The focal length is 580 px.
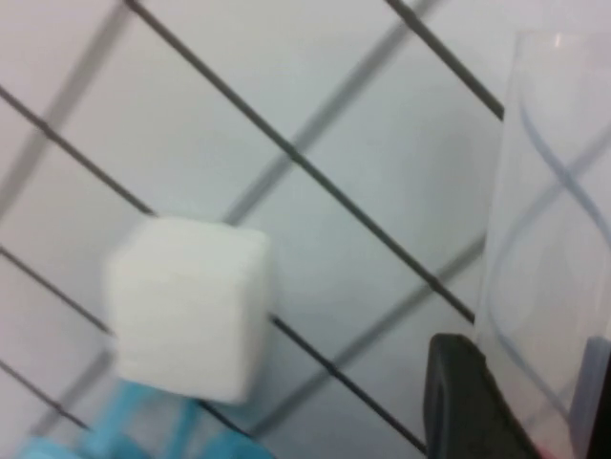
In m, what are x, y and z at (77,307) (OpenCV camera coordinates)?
(-0.081, 0.025, 0.205)

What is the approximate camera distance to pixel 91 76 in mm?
170

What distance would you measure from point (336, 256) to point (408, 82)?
0.055m

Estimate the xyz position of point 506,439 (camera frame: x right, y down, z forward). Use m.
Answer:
(0.026, 0.027, 0.076)

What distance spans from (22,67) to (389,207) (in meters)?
0.115

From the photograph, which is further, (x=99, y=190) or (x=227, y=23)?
(x=99, y=190)

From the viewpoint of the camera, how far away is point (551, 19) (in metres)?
0.140

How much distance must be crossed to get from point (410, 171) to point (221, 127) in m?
0.055

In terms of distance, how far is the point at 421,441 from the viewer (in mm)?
195

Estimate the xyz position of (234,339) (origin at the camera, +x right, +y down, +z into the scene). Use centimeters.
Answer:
(-2.0, 2.9, 16.0)

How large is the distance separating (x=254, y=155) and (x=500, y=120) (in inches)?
2.68

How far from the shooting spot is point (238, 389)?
165 millimetres

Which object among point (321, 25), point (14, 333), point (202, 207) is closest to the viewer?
point (321, 25)

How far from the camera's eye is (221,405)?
0.205 meters

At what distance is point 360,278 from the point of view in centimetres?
17.7

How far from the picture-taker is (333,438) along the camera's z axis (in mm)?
203

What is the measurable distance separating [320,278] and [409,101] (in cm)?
6.0

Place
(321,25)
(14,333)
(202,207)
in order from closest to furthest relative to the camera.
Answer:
(321,25) → (202,207) → (14,333)

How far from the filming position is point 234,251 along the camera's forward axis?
16.3cm

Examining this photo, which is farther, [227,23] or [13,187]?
[13,187]

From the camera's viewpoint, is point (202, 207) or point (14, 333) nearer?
point (202, 207)

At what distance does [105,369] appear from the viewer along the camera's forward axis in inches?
8.28

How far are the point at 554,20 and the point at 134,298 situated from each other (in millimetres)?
130
